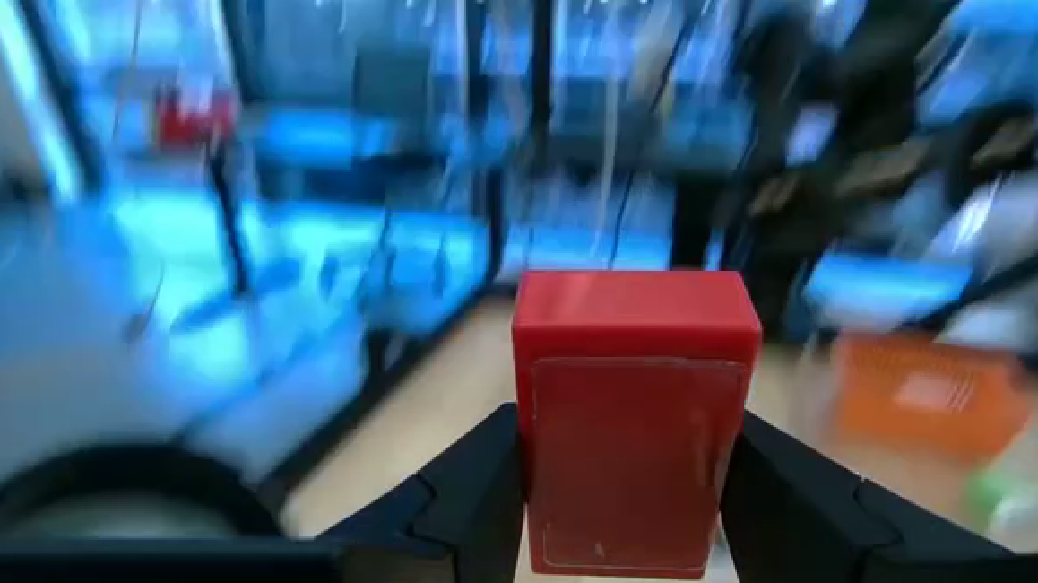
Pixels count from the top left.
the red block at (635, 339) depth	3.3 in
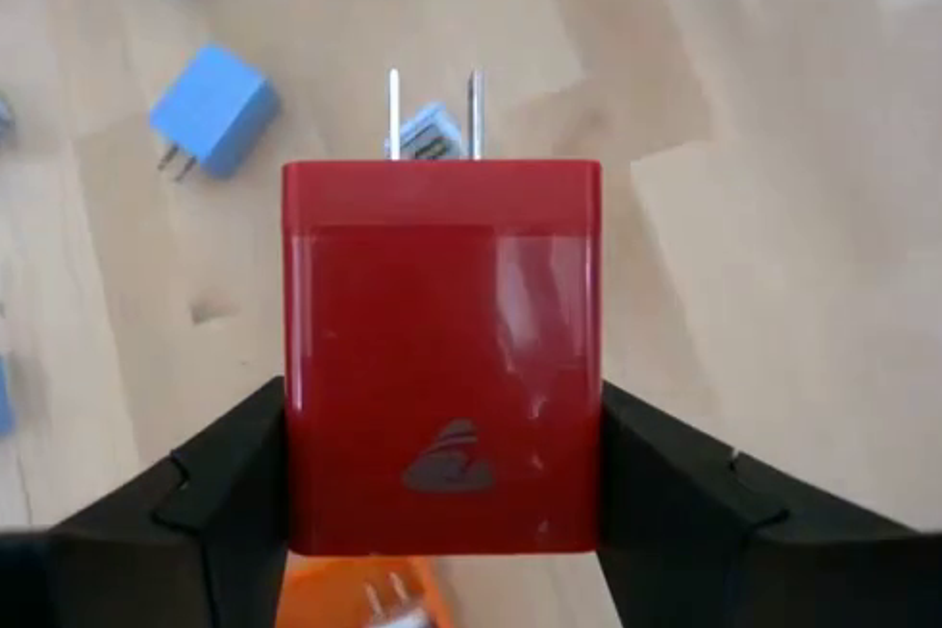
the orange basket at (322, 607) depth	11.4 in
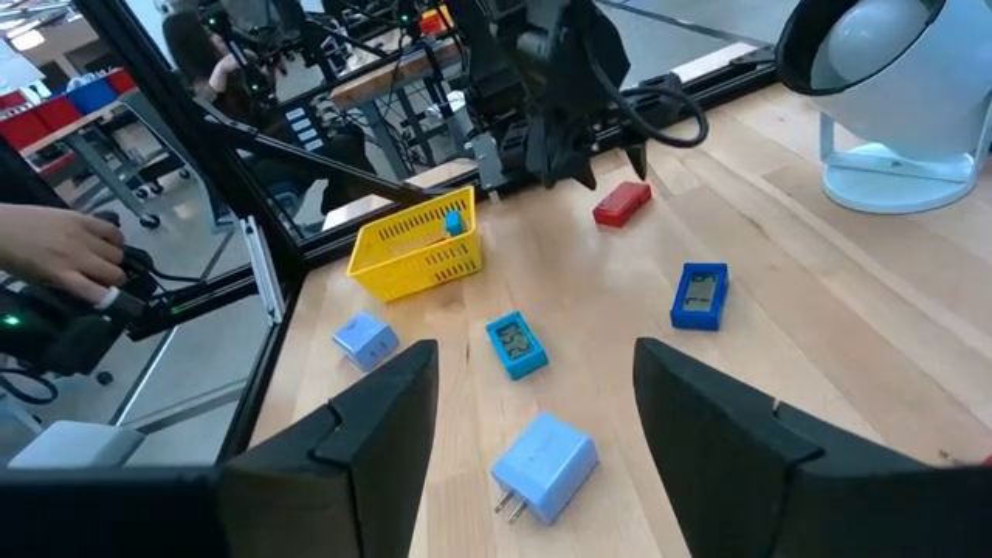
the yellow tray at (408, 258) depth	21.2 in
